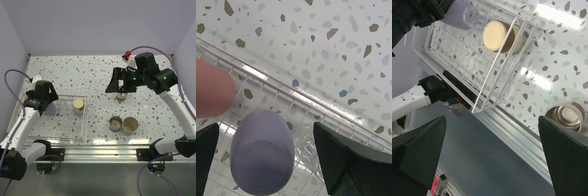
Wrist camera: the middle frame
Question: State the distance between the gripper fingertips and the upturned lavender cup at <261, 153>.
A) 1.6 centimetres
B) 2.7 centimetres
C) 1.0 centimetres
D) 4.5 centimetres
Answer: B) 2.7 centimetres

